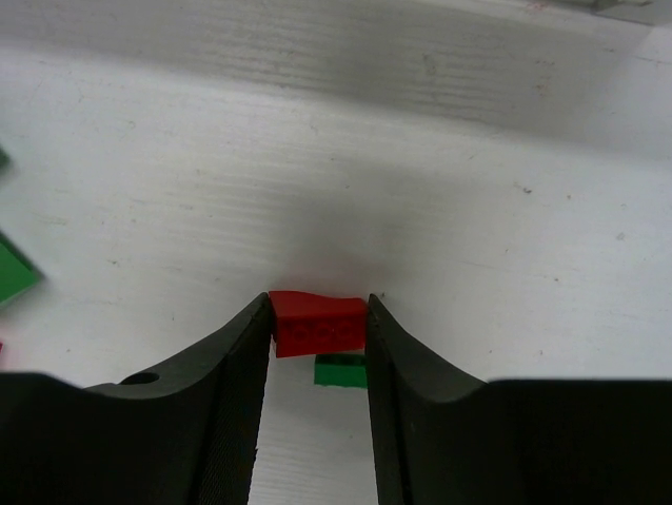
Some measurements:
Estimate how far from the lens point (631, 102) is.
A. 26.9 centimeters
B. 12.4 centimeters
=> B
Checking: how far is point (548, 318) from point (340, 187)?
A. 9.0 centimeters
B. 4.8 centimeters
=> A
Quick one: depth of point (548, 318)?
A. 6.9 centimeters
B. 32.8 centimeters
C. 15.0 centimeters
=> C
Tell me how far into the scene point (403, 275) sits, measured from the camera.
A. 14.7 centimeters
B. 8.0 centimeters
=> A
How far into the scene is point (125, 30), counting from the camera?
A. 12.3 centimeters
B. 56.8 centimeters
C. 5.7 centimeters
D. 26.5 centimeters
=> A
